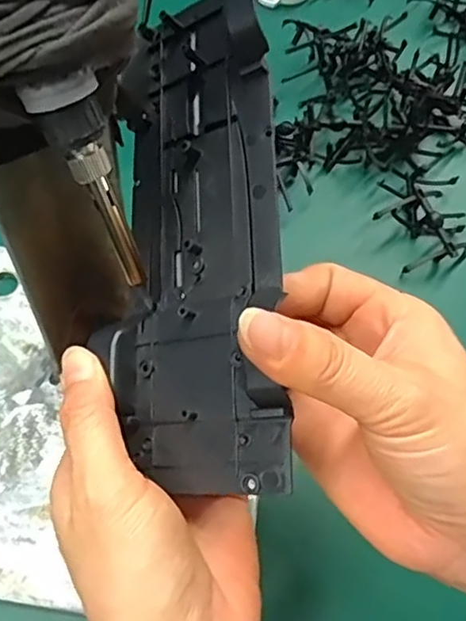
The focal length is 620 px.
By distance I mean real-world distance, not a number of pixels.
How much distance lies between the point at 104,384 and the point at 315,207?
0.857ft

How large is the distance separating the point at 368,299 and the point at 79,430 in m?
0.111

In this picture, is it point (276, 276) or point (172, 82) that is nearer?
point (276, 276)

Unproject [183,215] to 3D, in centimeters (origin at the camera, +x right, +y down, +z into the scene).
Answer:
(-1.9, -3.7, 23.8)

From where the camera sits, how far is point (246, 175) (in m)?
0.224

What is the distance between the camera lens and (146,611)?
18.3 cm

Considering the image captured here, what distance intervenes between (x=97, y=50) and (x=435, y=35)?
1.475 ft

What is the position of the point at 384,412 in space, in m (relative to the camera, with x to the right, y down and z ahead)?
(0.044, 0.030, 0.183)

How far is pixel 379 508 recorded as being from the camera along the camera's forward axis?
211mm

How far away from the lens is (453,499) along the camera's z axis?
7.34 inches

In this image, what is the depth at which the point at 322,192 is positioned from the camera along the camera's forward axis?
0.441 meters

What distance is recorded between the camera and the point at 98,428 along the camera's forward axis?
0.201 m

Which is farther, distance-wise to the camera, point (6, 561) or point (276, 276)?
point (6, 561)

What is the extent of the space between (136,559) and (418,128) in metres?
0.370

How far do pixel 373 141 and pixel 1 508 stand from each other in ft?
1.102

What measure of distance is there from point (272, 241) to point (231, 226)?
20 millimetres

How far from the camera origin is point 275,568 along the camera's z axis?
0.989 feet

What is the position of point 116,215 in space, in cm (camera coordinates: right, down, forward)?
(-4.0, -3.3, 20.9)

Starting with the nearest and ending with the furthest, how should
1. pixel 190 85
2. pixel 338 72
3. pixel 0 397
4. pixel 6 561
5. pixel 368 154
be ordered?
pixel 190 85 → pixel 6 561 → pixel 0 397 → pixel 368 154 → pixel 338 72

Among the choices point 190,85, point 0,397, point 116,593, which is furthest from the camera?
point 0,397

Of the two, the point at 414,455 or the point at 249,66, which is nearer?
the point at 414,455

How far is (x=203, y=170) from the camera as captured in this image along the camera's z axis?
23.6 cm

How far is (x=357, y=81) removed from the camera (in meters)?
0.481
